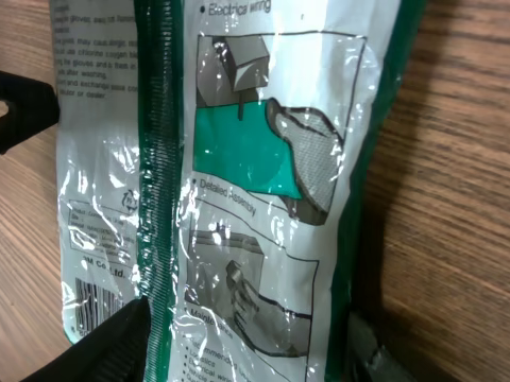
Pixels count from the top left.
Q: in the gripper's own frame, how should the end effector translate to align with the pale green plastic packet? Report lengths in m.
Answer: 0.006 m to the right, 0.062 m up.
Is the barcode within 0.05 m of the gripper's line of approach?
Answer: No.
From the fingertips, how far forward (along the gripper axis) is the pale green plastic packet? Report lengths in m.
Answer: Approx. 0.010 m.
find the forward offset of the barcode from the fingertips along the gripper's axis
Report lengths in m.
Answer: Approx. 0.040 m.
